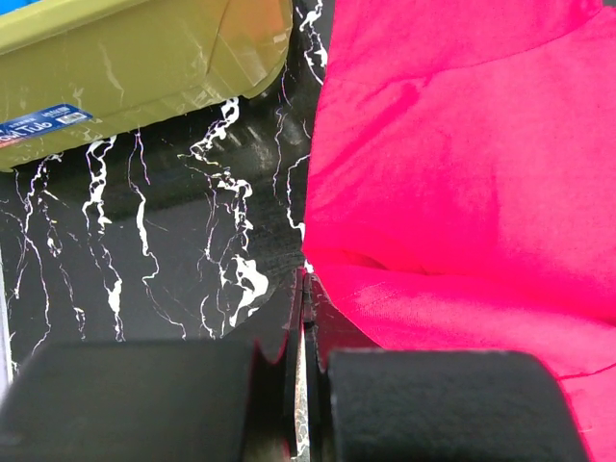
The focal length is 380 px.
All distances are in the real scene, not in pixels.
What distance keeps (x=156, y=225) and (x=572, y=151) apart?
34.0cm

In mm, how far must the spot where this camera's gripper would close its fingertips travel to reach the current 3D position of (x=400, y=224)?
163

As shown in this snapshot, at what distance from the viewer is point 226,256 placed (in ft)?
1.037

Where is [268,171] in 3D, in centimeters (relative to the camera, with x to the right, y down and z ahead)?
(-3.5, -5.3, 31.7)

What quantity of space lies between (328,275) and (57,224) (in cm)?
25.7

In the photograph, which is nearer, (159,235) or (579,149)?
(579,149)

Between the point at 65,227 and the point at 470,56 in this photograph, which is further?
the point at 65,227

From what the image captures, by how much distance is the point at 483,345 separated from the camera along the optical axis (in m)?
0.268

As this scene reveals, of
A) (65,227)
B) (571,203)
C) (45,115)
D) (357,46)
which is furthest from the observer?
(65,227)

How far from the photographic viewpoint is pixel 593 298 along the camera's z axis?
0.268 m

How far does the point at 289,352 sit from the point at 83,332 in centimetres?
32.9

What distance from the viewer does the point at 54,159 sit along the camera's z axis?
1.151 ft

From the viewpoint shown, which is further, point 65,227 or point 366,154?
point 65,227

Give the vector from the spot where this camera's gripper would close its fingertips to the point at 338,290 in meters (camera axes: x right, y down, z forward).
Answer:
(0.024, 0.024, 0.145)

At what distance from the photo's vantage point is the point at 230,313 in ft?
1.021

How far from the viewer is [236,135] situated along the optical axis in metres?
0.325

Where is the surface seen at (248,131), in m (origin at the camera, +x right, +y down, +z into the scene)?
(-0.052, -0.089, 0.323)

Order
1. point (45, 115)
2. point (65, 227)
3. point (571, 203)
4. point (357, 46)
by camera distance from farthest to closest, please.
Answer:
point (65, 227) > point (357, 46) > point (571, 203) > point (45, 115)

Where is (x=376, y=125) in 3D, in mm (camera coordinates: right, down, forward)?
(54, -88, 302)

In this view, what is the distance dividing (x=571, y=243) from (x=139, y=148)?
0.364 meters

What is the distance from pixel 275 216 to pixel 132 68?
146 mm

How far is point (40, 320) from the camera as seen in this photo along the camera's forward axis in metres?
0.338

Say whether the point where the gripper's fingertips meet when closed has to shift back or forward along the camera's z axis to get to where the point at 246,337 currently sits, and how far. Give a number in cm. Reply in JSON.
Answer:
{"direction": "back", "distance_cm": 6.6}

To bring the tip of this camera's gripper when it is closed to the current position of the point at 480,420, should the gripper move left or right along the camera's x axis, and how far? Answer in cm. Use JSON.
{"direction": "right", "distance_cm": 1.6}

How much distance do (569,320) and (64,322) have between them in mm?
412

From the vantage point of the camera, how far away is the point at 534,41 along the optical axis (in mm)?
290

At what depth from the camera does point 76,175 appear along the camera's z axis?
0.345m
